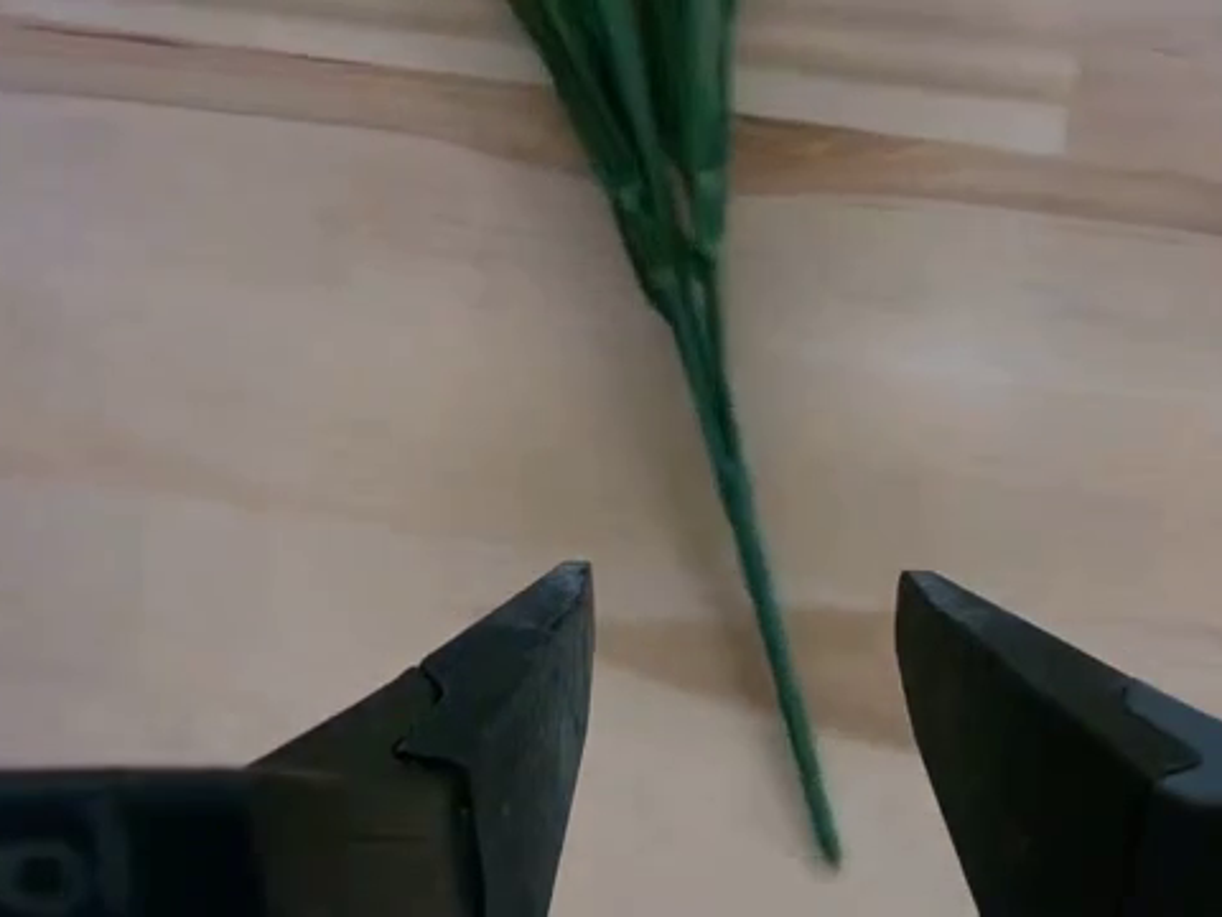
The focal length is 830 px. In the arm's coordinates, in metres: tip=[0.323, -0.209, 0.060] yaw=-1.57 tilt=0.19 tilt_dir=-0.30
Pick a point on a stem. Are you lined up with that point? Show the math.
Stem: at (739, 526)
Spot straight below the gripper: (715, 513)
Error right in the image ≈ 0.004 m
Error up in the image ≈ -0.002 m
Image right, in the arm's axes = (cos(yaw), sin(yaw)) = (cos(-1.57), sin(-1.57)) = (0.001, -1.000)
Image up, in the arm's axes = (-sin(yaw), cos(yaw)) = (1.000, 0.001)
Move = error right × image right + error up × image up = 0.004 × (0.001, -1.000) + (-0.002) × (1.000, 0.001) = (-0.002, -0.004) m
Target = tip + move = (0.323, -0.209) + (-0.002, -0.004) = (0.321, -0.213) m
Length of the move = √((-0.002)² + (-0.004)²) = 0.004 m
Lined up (within 0.02 m)? 0.004 < 0.02, so yes
